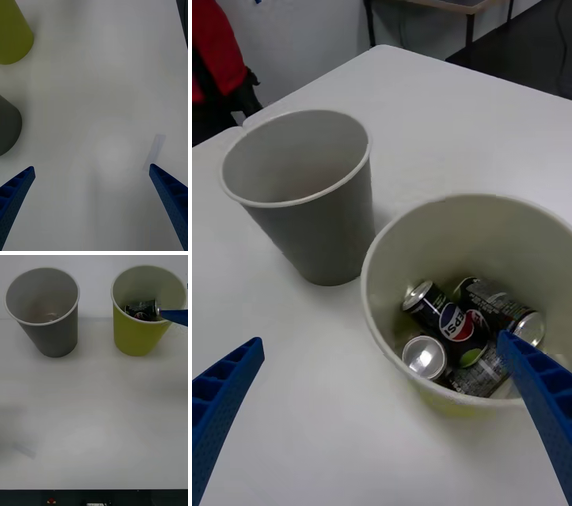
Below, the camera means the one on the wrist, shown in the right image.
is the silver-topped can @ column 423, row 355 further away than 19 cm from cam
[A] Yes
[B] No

A

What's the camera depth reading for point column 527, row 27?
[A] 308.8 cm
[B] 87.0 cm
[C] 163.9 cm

A

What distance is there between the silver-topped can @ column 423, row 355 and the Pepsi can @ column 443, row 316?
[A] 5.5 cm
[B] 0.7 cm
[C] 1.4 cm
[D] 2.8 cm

A

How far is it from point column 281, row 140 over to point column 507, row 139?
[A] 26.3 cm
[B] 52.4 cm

B

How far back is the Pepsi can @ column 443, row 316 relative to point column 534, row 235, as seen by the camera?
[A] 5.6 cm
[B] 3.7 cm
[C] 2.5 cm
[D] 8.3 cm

A

